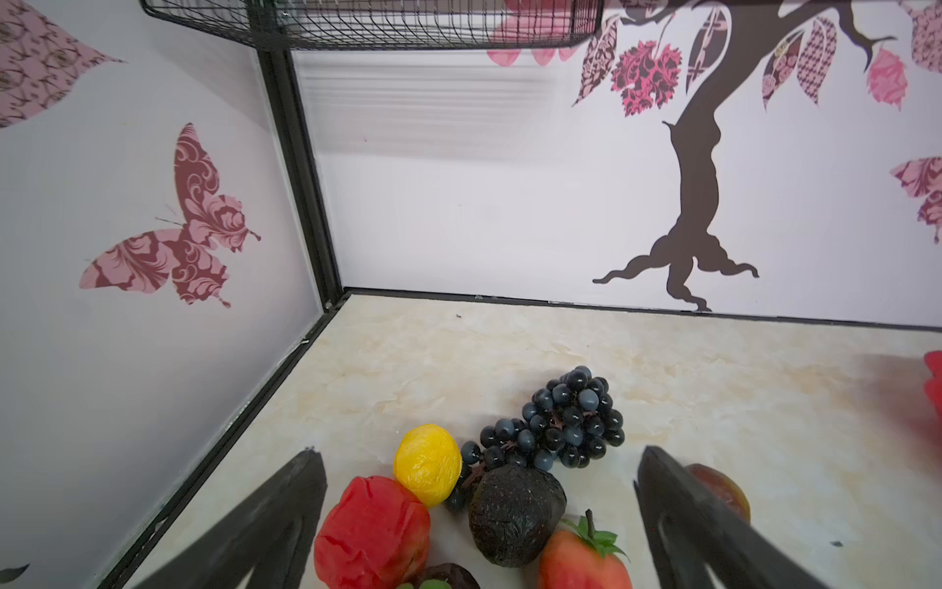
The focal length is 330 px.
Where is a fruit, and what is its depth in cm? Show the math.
Pixel: (515, 516)
Edge pixels: (475, 489), (550, 536)
Apparent size = √((550 − 475)² + (536 − 489)²) = 89 px
True size ≈ 5.9 cm
Depth = focal length × true size ÷ apparent size = 330 × 5.9 ÷ 89 = 21.9 cm
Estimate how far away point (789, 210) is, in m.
0.475
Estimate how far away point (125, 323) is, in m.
0.287
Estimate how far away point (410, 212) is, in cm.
51.6
